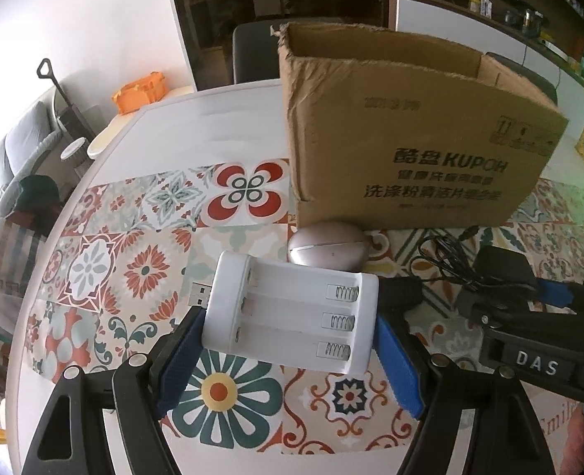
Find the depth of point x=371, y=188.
175 mm
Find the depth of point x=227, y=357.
169 mm
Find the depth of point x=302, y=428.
136 mm
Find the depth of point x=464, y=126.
123 mm
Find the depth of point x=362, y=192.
180 mm
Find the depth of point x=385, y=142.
141 mm
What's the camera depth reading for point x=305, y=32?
188 mm
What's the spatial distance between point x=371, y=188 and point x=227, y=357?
162 mm
